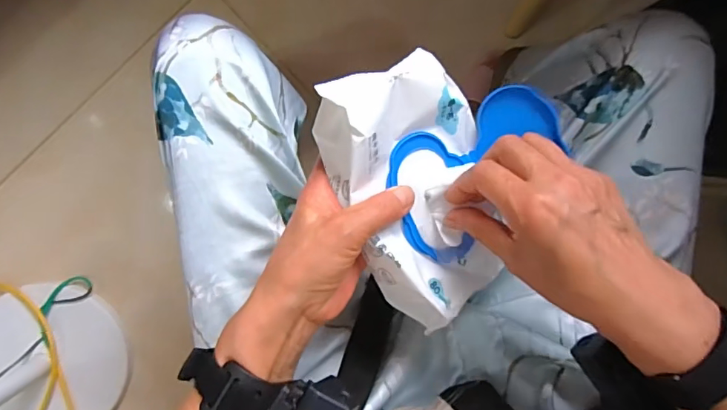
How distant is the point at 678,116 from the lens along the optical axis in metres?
0.408

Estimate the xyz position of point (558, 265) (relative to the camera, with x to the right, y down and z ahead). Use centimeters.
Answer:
(10.9, 3.4, 27.6)

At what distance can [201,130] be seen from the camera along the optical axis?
0.392 meters

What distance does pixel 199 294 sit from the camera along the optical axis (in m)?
0.389

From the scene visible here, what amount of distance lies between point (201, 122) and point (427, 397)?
29.7 cm

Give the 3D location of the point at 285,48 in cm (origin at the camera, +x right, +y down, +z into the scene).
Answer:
(-13.8, -27.7, 88.2)

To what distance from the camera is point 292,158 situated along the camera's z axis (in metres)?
0.434

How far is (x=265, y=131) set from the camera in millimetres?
419

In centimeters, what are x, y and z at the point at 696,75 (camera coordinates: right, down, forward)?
(27.6, -10.7, 41.2)

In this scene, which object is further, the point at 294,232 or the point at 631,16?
the point at 631,16

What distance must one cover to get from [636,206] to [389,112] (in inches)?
9.10

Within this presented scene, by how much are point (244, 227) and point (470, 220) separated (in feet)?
0.567

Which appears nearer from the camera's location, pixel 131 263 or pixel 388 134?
pixel 388 134

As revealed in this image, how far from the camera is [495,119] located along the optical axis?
1.166 ft

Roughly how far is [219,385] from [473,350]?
0.212 metres

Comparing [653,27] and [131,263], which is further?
[131,263]

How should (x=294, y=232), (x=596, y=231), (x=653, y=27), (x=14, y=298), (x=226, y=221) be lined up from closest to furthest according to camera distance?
(x=596, y=231), (x=294, y=232), (x=226, y=221), (x=653, y=27), (x=14, y=298)

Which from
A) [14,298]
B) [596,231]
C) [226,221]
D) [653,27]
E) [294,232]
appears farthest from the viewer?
[14,298]

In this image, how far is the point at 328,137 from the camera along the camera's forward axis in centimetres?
33.0

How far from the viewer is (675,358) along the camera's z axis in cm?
26.5

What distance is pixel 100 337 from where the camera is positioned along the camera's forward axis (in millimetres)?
916

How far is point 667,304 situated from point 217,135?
323 millimetres

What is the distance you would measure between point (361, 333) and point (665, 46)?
1.165 ft
